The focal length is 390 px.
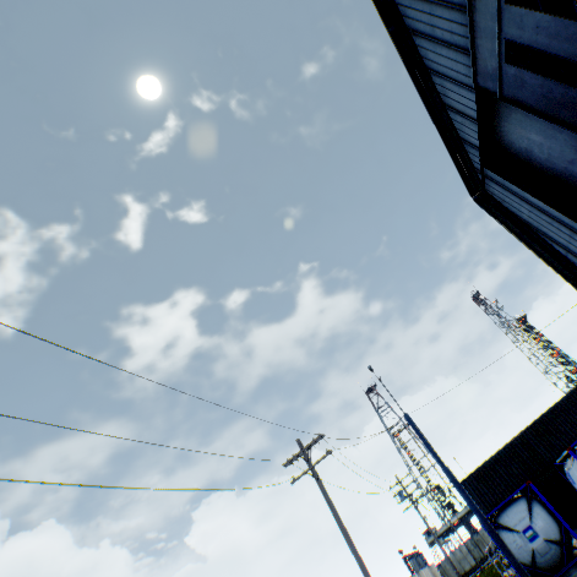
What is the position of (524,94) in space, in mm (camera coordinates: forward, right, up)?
(9649, 6430, 5266)

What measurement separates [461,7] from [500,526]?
20233mm

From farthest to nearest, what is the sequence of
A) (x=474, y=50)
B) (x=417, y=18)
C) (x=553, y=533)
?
(x=553, y=533) > (x=417, y=18) > (x=474, y=50)

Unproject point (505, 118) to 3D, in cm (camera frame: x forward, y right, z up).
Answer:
(1189, 720, 565)

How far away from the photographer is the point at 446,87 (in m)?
12.7

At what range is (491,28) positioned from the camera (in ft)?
29.9

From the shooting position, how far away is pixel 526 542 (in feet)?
54.9

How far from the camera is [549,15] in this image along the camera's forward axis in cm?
751

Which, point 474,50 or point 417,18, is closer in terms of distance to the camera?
point 474,50

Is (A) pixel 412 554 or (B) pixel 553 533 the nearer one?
(B) pixel 553 533

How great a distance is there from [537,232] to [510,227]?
1.15 meters

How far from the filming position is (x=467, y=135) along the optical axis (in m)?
13.6

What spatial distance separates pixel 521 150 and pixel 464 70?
3348 millimetres

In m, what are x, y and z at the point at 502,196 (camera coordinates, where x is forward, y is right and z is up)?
(14.29, 8.42, 3.63)

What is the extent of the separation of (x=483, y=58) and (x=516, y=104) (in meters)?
1.61

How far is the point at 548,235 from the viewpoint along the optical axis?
13.4 metres

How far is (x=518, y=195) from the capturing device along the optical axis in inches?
524

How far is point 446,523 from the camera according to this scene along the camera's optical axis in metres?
68.1

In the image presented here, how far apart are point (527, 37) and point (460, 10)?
7.90 ft

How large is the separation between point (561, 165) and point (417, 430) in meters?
12.4

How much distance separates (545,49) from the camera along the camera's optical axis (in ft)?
26.8

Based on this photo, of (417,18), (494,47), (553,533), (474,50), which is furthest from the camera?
(553,533)
